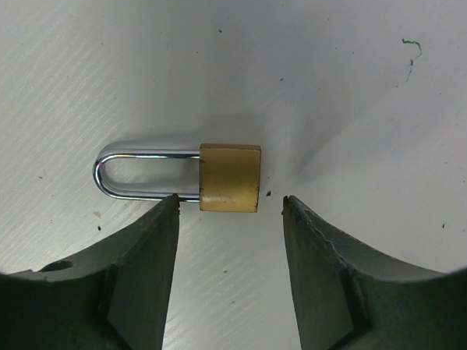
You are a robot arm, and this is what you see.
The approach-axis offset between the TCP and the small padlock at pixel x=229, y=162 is 1.0 centimeters.
